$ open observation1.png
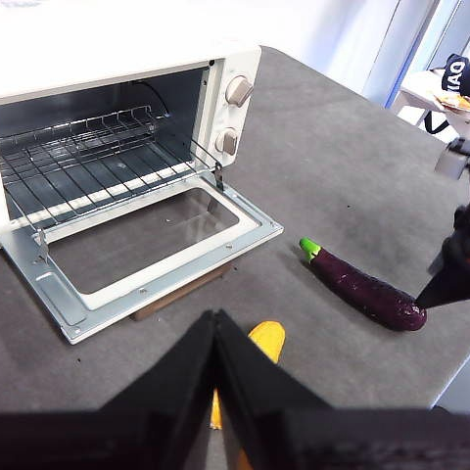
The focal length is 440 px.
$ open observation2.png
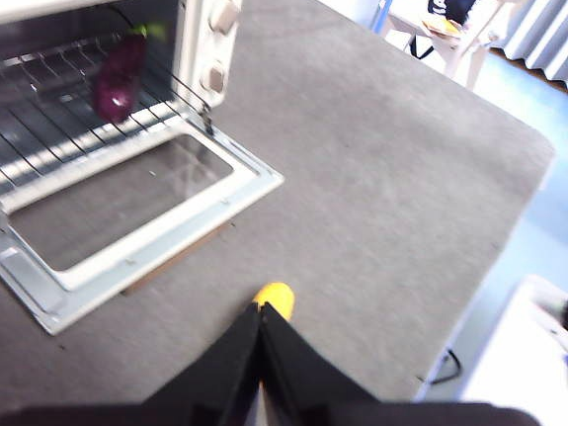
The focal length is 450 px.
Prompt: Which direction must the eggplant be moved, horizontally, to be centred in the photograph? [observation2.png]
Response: right

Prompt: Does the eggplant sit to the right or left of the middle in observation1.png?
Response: right

